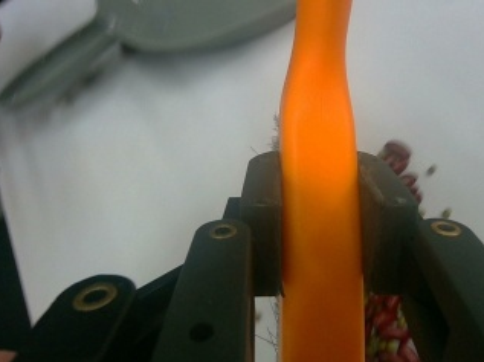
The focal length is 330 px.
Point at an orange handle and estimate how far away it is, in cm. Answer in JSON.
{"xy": [322, 301], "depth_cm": 8.4}
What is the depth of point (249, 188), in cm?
8.4
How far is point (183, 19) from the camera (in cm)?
28.3
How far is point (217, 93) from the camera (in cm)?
25.1
